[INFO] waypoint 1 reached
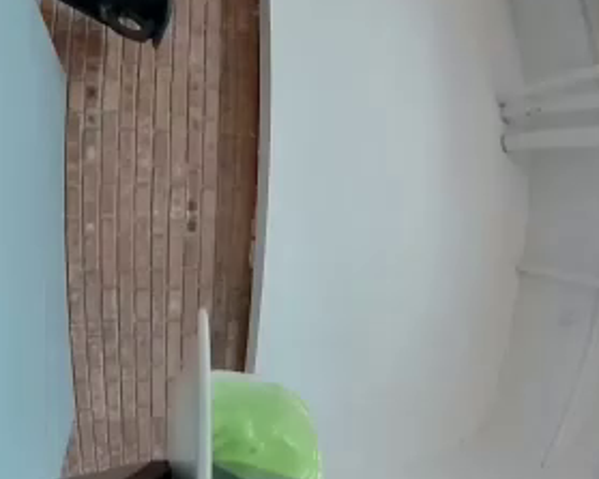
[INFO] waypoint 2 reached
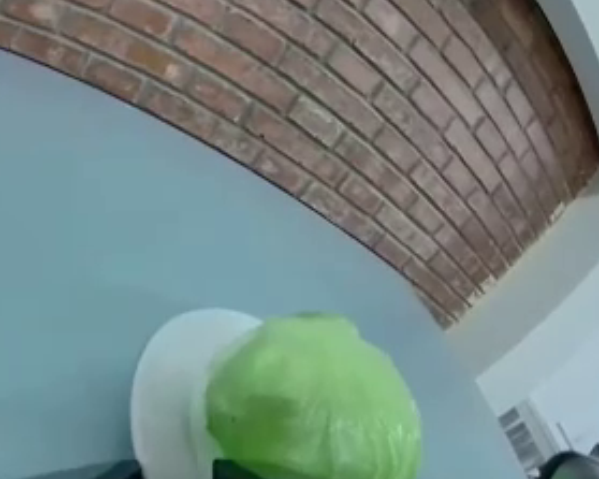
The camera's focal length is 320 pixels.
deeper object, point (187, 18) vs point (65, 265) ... point (187, 18)
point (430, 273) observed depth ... 90.5 cm
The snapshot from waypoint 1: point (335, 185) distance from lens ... 119.1 cm
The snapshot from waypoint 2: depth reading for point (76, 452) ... 7.0 cm
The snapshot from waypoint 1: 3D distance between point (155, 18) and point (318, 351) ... 117.2 cm
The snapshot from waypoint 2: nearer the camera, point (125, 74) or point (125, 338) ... point (125, 338)
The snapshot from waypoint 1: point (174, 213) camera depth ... 104.2 cm
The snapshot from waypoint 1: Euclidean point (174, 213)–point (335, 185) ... 56.3 cm
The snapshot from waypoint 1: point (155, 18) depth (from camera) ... 70.9 cm
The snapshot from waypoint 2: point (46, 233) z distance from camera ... 13.9 cm
